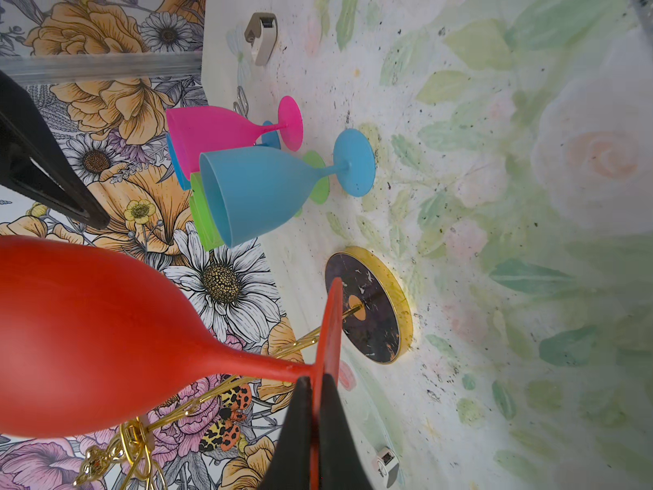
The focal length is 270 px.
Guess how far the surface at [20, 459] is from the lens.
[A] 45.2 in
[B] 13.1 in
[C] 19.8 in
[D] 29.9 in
C

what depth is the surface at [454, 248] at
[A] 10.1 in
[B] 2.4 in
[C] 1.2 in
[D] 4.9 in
A

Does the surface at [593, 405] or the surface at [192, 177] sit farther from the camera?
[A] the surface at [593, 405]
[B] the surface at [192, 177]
B

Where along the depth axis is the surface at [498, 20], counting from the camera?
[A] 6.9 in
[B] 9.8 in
A

